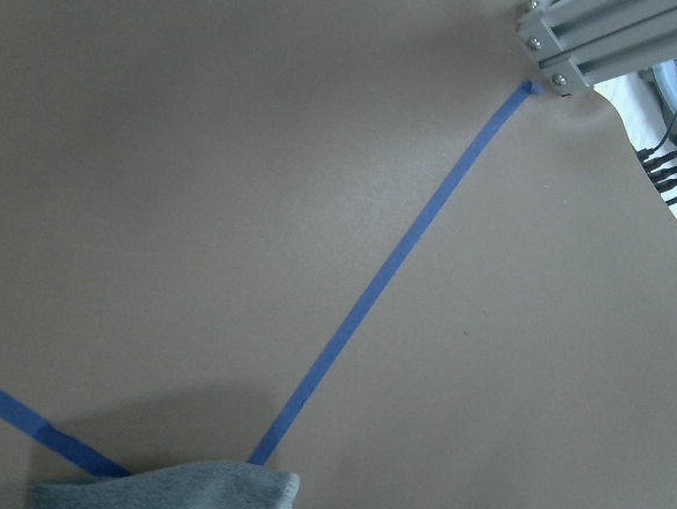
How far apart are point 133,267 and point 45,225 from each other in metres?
0.045

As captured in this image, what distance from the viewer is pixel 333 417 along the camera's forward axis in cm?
32.7

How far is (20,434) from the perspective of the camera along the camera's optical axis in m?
0.253

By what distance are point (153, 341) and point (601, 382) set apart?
0.348 meters

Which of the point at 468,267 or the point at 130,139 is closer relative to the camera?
the point at 130,139

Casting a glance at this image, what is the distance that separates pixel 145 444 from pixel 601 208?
1.208 ft

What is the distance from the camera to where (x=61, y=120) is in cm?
25.7

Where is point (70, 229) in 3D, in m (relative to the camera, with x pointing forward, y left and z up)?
(0.260, 0.131, 0.012)

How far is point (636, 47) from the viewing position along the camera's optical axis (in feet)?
1.128

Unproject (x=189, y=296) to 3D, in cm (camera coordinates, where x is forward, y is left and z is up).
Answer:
(28.6, 8.0, -2.2)

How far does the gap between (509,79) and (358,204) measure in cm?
15.2

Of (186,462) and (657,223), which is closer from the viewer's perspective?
(186,462)

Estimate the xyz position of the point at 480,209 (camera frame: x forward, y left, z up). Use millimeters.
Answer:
(373, -98, 31)

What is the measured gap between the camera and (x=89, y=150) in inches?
10.35

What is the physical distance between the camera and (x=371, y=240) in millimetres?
335

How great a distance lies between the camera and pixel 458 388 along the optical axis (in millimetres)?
368

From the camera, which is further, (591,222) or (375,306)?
(591,222)

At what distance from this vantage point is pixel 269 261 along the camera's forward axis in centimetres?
30.6

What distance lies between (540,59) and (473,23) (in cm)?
6.0

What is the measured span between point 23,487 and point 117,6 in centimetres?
24.0

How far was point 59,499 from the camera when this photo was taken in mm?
255

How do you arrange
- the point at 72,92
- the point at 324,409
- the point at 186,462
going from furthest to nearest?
the point at 324,409, the point at 186,462, the point at 72,92

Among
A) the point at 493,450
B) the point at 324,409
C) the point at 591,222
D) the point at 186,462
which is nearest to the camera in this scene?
the point at 186,462
